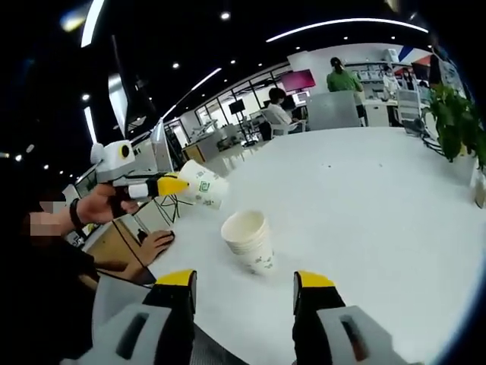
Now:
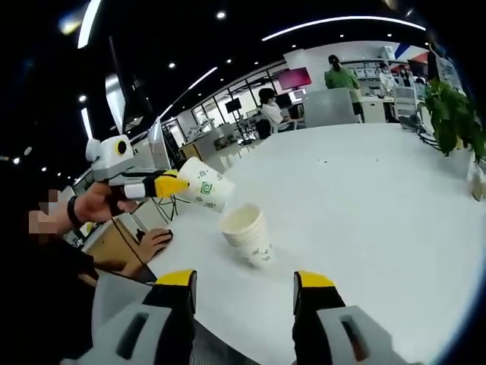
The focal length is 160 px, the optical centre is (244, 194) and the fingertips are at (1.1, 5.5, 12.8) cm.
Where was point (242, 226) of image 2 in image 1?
[245, 235]
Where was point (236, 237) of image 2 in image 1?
[239, 245]
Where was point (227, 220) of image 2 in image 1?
[230, 227]
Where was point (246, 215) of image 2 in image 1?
[250, 224]
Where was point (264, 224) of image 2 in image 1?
[268, 232]
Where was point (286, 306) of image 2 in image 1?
[286, 308]
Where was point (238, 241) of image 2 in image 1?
[240, 249]
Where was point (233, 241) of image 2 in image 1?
[235, 249]
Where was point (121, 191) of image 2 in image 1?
[125, 191]
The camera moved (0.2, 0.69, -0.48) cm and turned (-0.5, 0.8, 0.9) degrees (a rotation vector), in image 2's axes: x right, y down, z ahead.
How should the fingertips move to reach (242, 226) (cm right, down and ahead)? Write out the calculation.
In image 1: (245, 235)
Lens distortion: small
Corrected for the turn = (245, 235) rotated by (0.5, -0.8, -0.9) degrees = (243, 234)
Parallax in y = 234 - 226 = 8 px, too small to triangulate
Estimated depth ~ 27.9 cm
Right of the camera = (x - centre x) * depth / focal length = (242 - 244) * 27.9 / 160 = -0.3 cm
Down from the camera = (y - centre y) * depth / focal length = (226 - 194) * 27.9 / 160 = 5.6 cm
Offset = (right, down, depth) - fingertips = (-0.3, 5.6, 27.9) - (1.1, 5.5, 12.8) = (-1.4, 0.1, 15.1) cm
Between the fingers? no
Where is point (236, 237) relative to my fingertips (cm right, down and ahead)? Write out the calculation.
In image 1: (239, 245)
Lens distortion: small
Corrected for the turn = (239, 245) rotated by (0.5, -0.8, -0.9) degrees = (238, 244)
Parallax in y = 244 - 237 = 7 px, too small to triangulate
Estimated depth ~ 23.2 cm
Right of the camera ~ -1.1 cm
Down from the camera ~ 6.4 cm
Offset = (right, down, depth) - fingertips = (-1.1, 6.4, 23.2) - (1.1, 5.5, 12.8) = (-2.2, 0.9, 10.4) cm
Between the fingers? no
